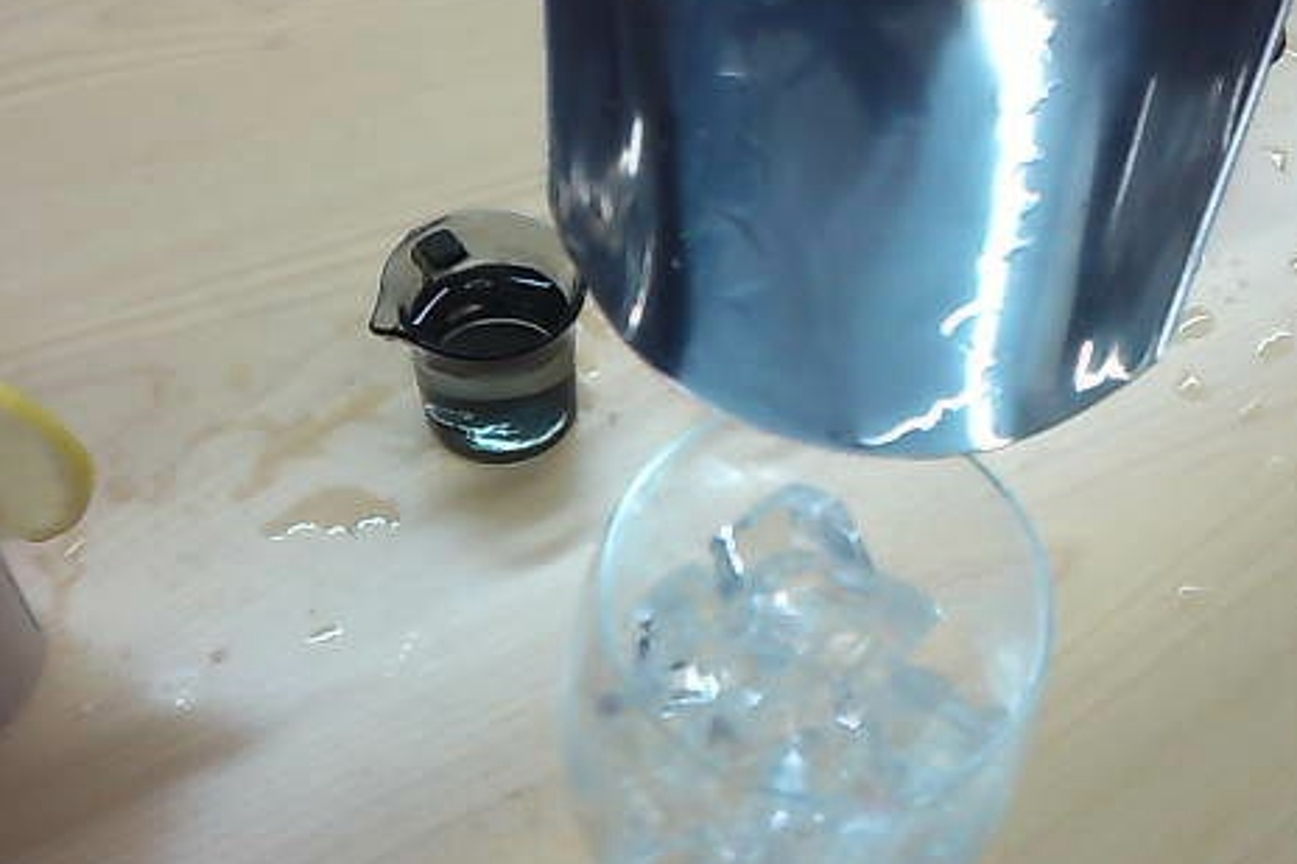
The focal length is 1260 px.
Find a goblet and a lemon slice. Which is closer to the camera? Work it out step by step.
Goblet: at (1030, 594), depth ≈ 41.2 cm
Lemon slice: at (6, 448), depth ≈ 29.2 cm
Compare the depths: 29.2 < 41.2
Closer: lemon slice
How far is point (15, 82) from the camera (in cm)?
48.0
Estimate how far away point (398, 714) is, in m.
0.363
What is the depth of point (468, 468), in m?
0.412
